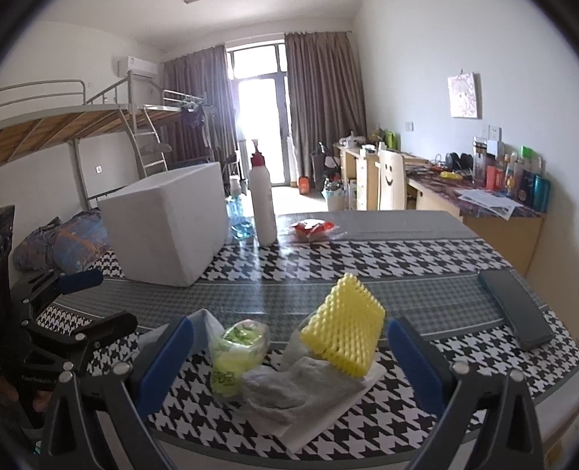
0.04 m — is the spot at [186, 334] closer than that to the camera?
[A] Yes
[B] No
B
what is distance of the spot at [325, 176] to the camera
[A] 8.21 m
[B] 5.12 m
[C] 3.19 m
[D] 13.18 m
C
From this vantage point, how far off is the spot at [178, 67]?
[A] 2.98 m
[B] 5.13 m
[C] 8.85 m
A
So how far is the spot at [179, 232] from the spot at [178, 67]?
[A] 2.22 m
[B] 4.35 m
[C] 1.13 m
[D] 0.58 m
B
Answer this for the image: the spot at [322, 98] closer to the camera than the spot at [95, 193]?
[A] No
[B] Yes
A
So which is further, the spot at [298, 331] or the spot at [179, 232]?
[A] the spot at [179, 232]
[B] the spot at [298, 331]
A
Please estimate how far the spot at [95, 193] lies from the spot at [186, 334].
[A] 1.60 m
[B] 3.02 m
B
